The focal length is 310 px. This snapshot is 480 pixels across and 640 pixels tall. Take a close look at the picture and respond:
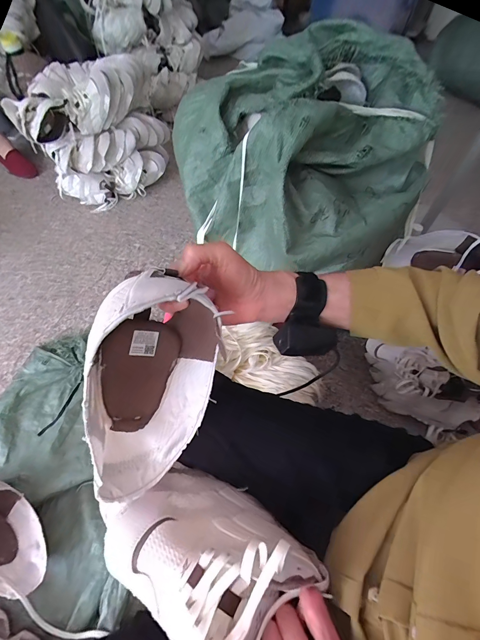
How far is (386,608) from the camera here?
0.815 ft

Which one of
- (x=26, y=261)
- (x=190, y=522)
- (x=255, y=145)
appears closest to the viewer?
(x=190, y=522)

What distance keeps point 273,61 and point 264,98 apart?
0.459 feet

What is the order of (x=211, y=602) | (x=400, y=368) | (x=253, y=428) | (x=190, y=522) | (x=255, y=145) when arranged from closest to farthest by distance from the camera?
(x=211, y=602) → (x=190, y=522) → (x=253, y=428) → (x=255, y=145) → (x=400, y=368)

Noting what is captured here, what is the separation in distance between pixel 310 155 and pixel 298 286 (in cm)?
31.6

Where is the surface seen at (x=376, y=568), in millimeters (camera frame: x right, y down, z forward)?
(124, 226, 282)

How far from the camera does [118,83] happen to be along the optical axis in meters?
0.967

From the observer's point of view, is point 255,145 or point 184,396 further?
point 255,145

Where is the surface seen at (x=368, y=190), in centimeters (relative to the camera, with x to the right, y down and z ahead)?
(25.6, -25.8, 61.8)

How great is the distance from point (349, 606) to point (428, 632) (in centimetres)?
10.1

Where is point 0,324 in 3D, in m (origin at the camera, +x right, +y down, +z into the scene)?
(-0.730, 0.013, 0.944)

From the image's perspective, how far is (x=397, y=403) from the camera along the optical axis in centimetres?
81.3

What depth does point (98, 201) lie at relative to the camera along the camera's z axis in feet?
3.859

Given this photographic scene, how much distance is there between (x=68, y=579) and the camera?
24.69 inches

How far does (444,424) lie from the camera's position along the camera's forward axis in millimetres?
734

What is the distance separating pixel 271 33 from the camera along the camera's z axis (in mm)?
1771

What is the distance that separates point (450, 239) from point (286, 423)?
1.918 ft

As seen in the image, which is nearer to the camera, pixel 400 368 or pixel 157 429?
pixel 157 429

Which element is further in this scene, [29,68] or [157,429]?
[29,68]

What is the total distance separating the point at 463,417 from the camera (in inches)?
27.95

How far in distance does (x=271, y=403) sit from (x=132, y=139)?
1085 millimetres

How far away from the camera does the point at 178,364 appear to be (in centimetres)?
33.0

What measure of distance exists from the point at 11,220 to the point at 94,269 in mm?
433
